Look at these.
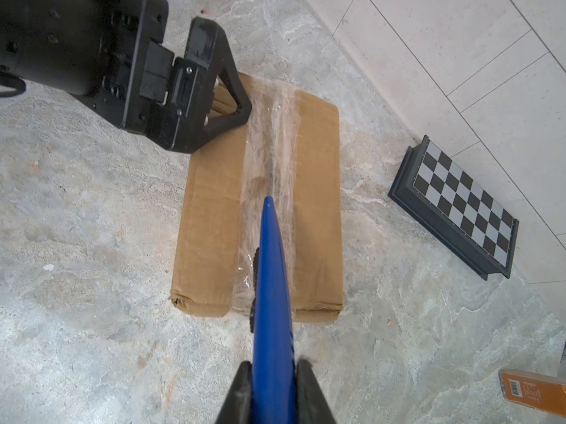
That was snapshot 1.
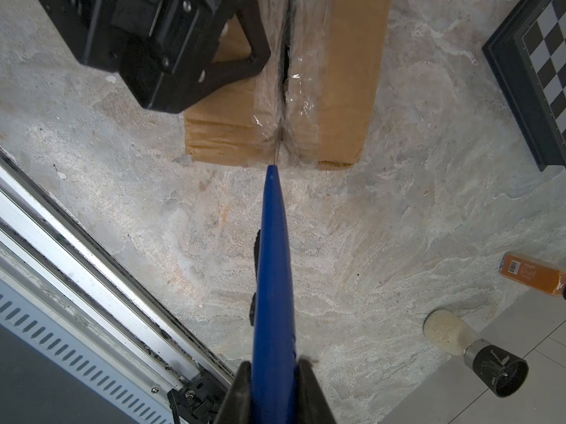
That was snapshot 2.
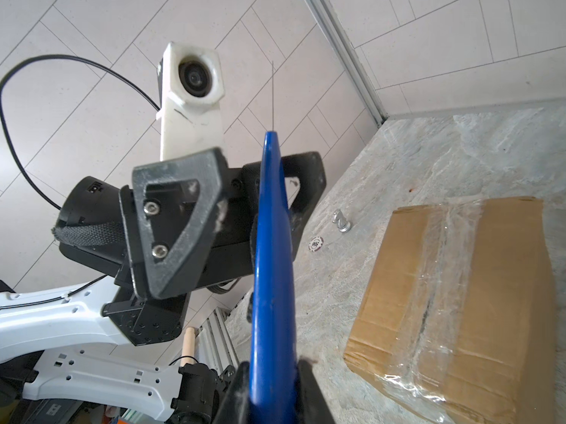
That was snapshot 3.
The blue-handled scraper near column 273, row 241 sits 3.5 inches from the camera.
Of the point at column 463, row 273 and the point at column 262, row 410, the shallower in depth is the point at column 262, row 410.
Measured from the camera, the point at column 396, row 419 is 12.5 inches away.
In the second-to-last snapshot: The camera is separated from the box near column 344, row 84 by 7.1 inches.
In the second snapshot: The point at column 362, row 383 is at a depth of 18.3 inches.
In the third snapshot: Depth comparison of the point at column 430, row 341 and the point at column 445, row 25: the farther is the point at column 445, row 25.
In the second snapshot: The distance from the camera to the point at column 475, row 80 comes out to 16.0 inches.
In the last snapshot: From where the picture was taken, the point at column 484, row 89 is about 22.1 inches away.
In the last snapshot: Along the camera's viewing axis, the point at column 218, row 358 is 23.6 inches out.
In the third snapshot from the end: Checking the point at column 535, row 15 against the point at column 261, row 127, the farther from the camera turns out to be the point at column 535, row 15.
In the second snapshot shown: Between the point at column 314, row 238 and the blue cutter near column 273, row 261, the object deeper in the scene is the point at column 314, row 238.
